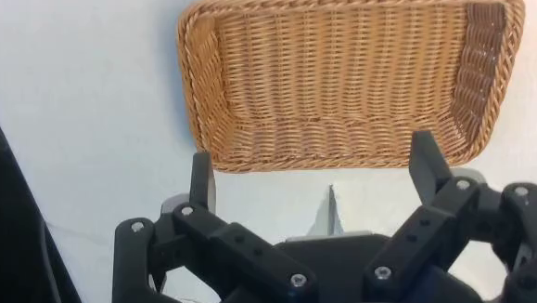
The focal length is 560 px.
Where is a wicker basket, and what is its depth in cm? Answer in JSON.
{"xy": [300, 83], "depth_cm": 57.9}
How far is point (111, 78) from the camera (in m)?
0.60
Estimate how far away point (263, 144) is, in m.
0.61
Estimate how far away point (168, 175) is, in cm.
69.2
